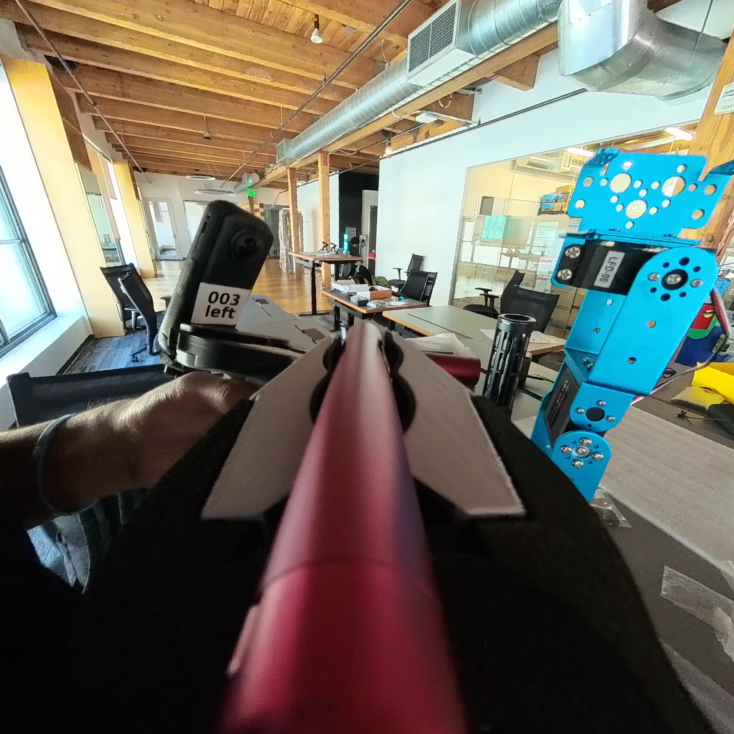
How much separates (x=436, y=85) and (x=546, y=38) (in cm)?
97.0

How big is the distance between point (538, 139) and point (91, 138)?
6626 mm

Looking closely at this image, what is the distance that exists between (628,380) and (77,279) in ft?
16.990

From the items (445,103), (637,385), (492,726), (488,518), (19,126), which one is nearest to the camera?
(492,726)

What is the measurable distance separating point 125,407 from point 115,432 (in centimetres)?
1.6

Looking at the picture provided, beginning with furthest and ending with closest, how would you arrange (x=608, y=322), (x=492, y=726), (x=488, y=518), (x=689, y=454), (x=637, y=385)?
(x=689, y=454), (x=608, y=322), (x=637, y=385), (x=488, y=518), (x=492, y=726)

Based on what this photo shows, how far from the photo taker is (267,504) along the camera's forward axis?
2.55 inches

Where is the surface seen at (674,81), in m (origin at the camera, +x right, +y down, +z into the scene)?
(2.371, -2.200, 2.371)

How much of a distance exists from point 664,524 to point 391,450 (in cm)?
46.8

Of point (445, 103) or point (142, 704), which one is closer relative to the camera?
point (142, 704)

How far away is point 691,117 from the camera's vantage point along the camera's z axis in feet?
9.242

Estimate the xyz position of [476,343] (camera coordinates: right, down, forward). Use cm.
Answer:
(54.1, -11.6, 151.6)

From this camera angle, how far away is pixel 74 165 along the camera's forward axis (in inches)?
132.25

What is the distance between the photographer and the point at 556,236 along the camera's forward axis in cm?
407.6

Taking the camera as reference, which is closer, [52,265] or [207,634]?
[207,634]

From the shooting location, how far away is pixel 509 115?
421.1 cm

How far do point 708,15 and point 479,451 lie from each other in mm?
3946

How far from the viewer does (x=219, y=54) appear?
372.6 cm

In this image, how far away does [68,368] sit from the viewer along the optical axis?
3.162 metres

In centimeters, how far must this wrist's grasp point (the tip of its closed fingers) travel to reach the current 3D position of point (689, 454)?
60.2

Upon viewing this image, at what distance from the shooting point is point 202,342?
16.0cm

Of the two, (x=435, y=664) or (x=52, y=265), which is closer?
(x=435, y=664)

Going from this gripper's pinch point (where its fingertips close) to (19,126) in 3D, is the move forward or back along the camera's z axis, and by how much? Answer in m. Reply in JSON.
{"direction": "forward", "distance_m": 2.930}

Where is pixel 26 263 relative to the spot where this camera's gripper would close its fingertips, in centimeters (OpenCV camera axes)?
(-374.7, -112.6, 323.4)

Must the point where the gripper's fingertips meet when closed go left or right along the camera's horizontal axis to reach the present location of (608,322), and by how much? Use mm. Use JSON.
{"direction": "right", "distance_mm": 143}

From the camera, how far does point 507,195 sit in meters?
4.569

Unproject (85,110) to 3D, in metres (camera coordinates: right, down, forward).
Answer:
(-4.480, -4.079, 4.893)
